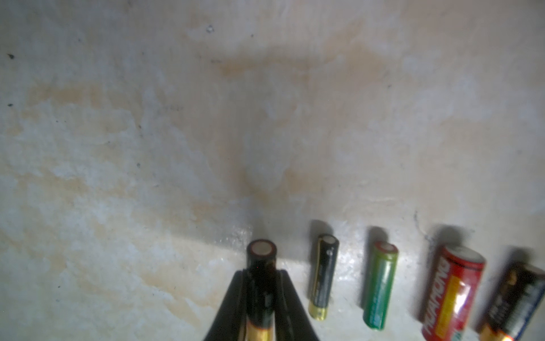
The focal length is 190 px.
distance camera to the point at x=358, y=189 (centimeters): 9.1
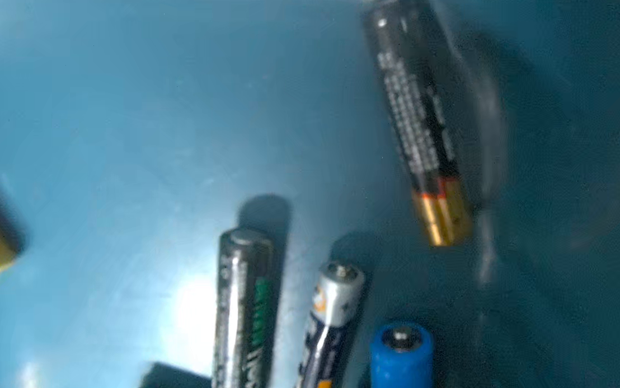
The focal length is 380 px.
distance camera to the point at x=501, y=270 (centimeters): 8.0
